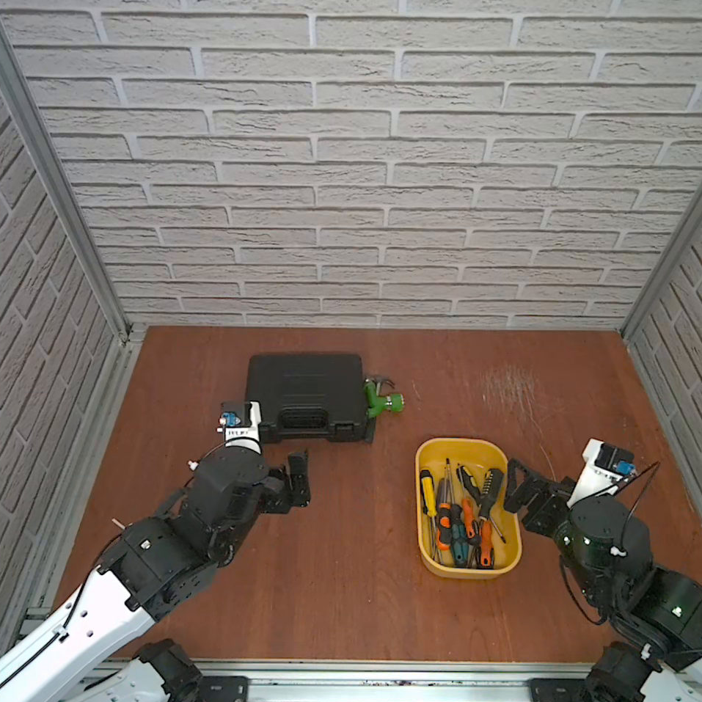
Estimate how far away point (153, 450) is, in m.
1.03
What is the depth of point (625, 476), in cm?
61.3
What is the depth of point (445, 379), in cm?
114.7
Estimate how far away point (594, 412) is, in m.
1.10
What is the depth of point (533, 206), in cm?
102.8
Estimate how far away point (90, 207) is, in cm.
103.2
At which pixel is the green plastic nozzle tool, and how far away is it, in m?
(377, 404), 1.066 m
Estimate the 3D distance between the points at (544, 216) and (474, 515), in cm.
59.7
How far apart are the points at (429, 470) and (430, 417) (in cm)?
14.2
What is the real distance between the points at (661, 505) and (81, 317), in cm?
118.1
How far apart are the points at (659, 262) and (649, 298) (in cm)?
8.8
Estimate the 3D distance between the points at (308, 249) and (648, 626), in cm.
86.3
